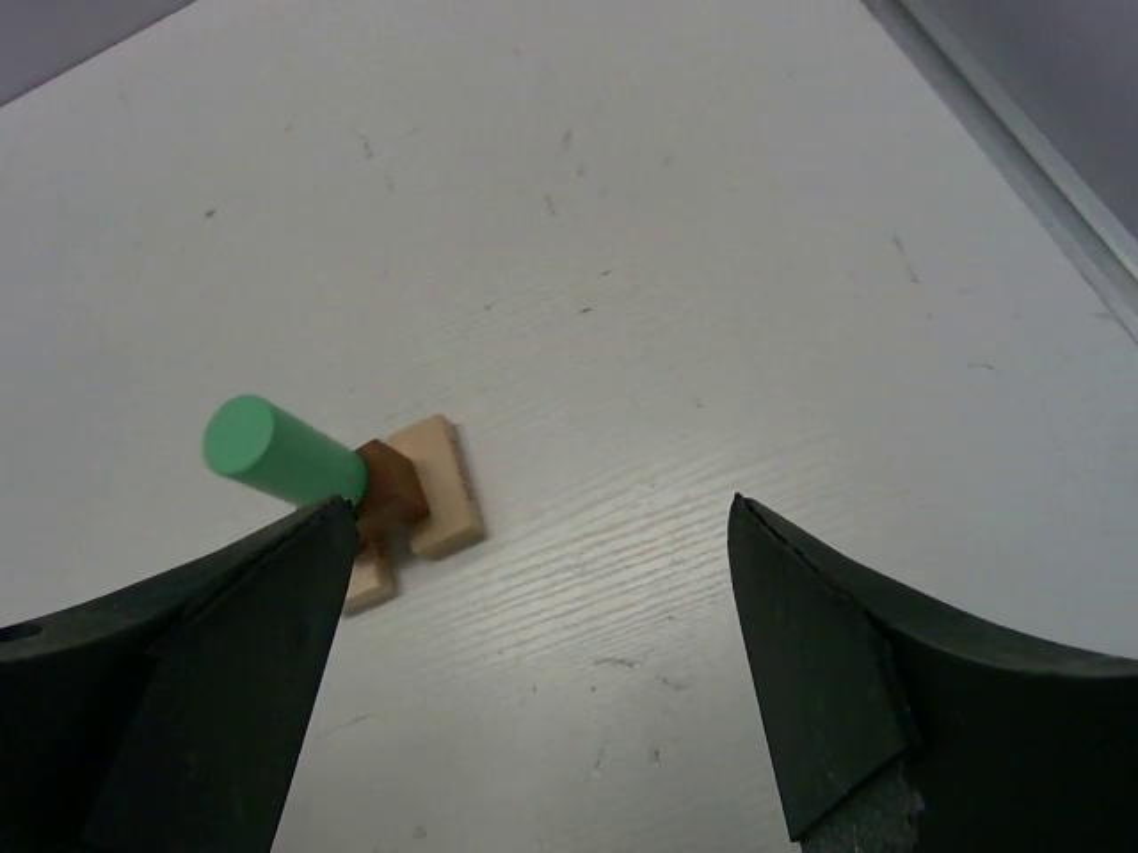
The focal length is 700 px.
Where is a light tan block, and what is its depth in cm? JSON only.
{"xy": [429, 443], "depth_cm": 31.5}
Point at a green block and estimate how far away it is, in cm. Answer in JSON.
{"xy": [255, 445], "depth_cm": 22.8}
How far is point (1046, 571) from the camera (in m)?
0.241
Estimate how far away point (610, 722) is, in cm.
26.5
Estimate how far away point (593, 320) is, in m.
0.327
